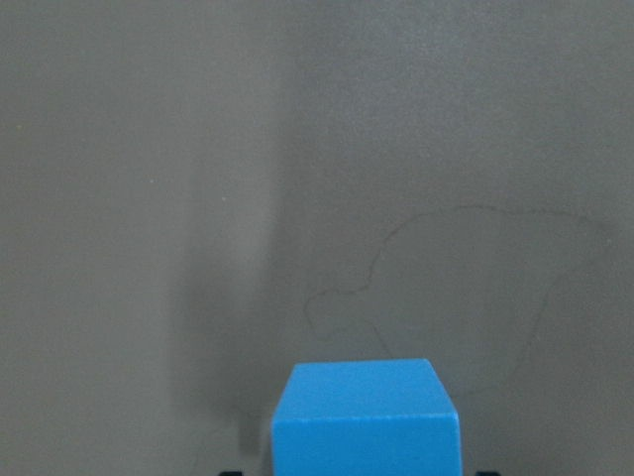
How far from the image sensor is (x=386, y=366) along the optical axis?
0.515 ft

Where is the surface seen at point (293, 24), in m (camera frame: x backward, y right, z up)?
(-0.175, -0.009, 0.081)

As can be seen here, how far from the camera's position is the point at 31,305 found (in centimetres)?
18.5

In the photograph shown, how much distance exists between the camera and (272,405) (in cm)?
17.7

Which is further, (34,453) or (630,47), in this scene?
(34,453)

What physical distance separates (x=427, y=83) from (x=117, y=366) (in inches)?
6.43

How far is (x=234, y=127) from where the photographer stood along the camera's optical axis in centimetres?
17.7

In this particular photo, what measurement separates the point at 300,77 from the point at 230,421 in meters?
0.136

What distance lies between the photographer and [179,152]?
179 mm

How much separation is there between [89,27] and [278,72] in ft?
0.257

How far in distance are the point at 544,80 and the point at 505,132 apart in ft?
0.076

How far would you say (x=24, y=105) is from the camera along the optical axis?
0.183 metres

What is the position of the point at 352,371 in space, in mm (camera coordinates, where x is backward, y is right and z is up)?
(-154, 12, -45)

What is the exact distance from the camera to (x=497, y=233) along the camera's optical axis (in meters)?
0.170

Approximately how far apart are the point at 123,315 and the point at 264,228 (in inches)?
2.62

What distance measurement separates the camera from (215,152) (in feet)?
0.583

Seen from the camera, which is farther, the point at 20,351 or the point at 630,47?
the point at 20,351

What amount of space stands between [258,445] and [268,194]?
9.8 cm

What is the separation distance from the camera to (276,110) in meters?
0.176

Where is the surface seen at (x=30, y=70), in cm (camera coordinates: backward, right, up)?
(-18.3, -11.5, 6.7)
